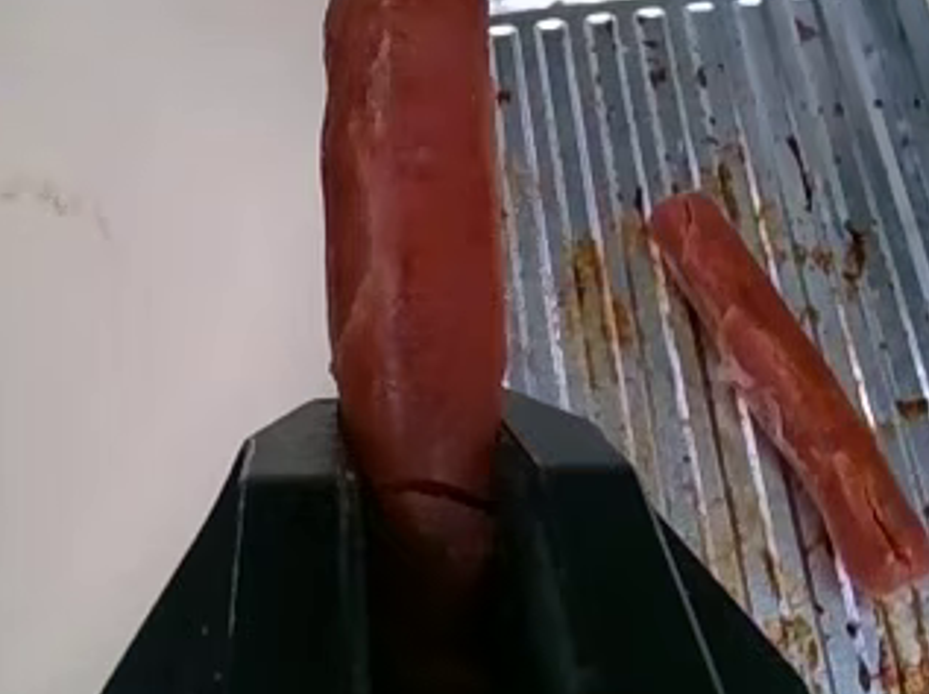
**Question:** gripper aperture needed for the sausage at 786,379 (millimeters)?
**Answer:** 17

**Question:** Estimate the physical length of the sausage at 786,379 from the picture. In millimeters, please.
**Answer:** 90

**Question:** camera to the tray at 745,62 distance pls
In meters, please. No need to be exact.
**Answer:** 0.28

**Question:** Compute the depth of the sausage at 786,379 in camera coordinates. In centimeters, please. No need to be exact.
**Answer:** 23

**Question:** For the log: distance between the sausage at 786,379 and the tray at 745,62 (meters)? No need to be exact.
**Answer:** 0.09

